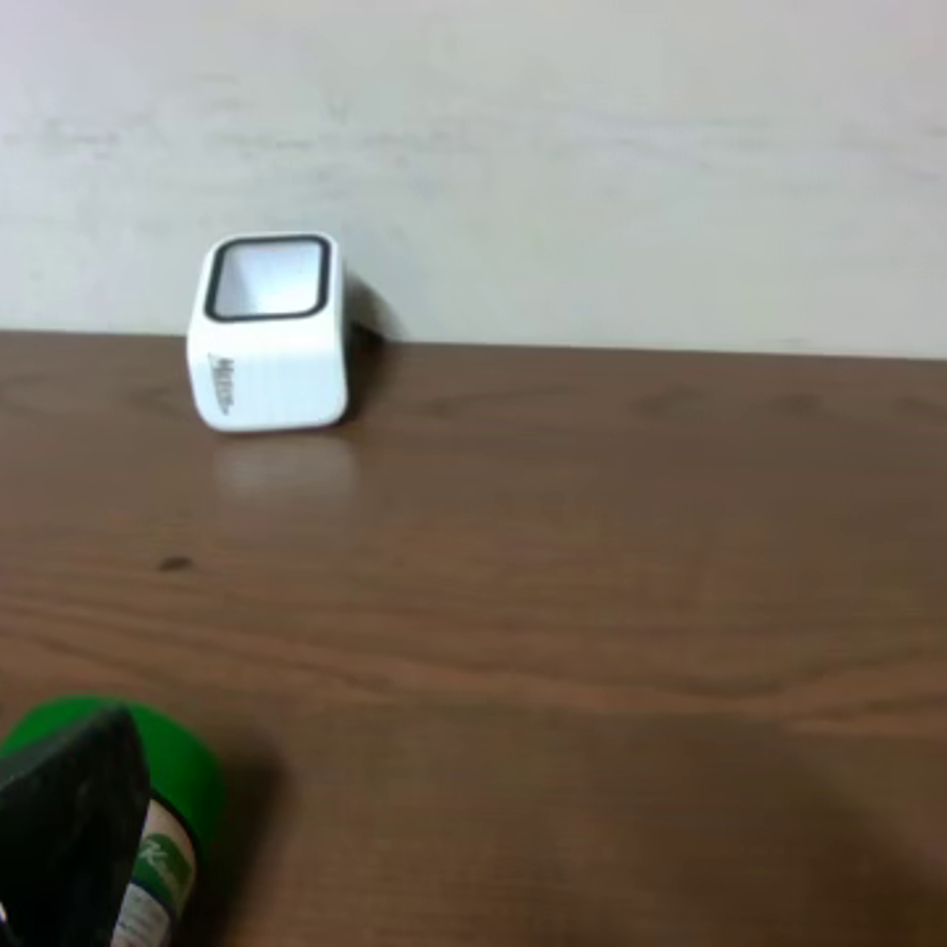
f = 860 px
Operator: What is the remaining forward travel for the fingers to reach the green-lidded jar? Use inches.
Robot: About 4.5 inches.
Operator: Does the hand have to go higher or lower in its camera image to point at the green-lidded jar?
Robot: Down.
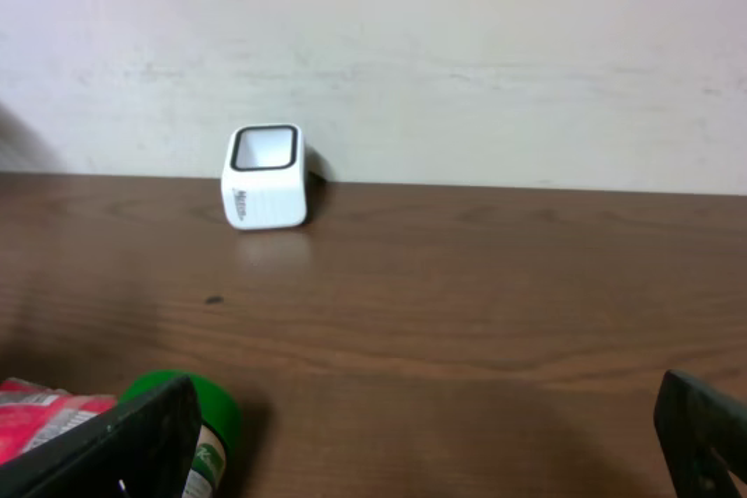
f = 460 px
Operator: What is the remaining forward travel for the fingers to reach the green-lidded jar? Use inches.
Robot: About 4.5 inches.
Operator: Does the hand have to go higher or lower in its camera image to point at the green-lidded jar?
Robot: Down.
